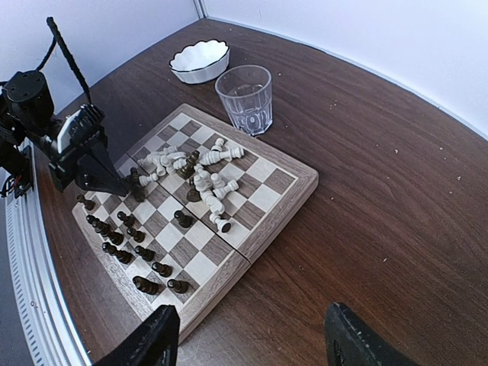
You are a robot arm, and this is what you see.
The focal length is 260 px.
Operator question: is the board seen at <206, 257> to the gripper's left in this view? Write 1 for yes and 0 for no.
1
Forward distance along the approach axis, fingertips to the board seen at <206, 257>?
169 mm
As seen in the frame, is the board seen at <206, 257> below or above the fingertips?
above
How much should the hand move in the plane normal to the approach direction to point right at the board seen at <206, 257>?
left: 51 mm / down: 112 mm
